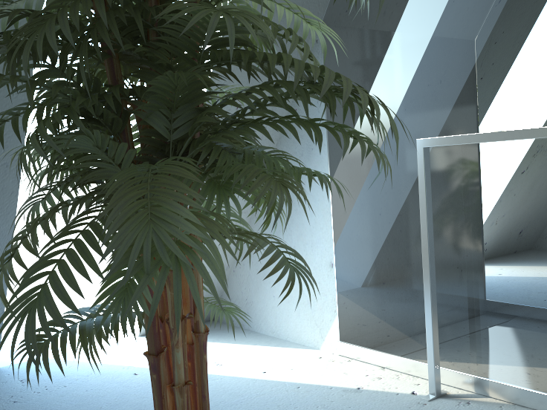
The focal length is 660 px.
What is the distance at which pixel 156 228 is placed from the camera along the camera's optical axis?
854mm

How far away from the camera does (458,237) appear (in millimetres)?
2196

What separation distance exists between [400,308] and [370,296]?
6.3 inches

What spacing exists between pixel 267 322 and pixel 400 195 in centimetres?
108

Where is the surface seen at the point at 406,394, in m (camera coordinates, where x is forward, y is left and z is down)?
(2.23, -0.45, 0.65)

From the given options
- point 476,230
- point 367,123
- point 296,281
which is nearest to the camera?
point 476,230

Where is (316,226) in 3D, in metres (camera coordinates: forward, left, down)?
(2.79, -0.18, 0.09)

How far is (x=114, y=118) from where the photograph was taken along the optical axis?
123 centimetres

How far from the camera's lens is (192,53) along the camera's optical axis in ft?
3.97

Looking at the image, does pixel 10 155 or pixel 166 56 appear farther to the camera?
pixel 10 155

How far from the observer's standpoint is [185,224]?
2.81 feet

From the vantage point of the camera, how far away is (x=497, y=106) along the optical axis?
203cm

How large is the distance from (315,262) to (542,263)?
1068mm

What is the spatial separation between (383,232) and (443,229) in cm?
28

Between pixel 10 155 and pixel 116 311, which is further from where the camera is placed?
pixel 10 155

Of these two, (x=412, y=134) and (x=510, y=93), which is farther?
(x=412, y=134)

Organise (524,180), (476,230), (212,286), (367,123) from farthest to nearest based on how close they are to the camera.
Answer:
(367,123), (476,230), (524,180), (212,286)

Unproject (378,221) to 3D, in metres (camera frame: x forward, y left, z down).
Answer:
(2.49, -0.40, 0.06)

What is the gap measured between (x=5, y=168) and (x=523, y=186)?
1725mm

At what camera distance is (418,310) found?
2367 millimetres

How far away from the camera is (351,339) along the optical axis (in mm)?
2676

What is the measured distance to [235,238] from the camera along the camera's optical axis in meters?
1.28

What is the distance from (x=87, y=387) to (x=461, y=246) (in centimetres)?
151
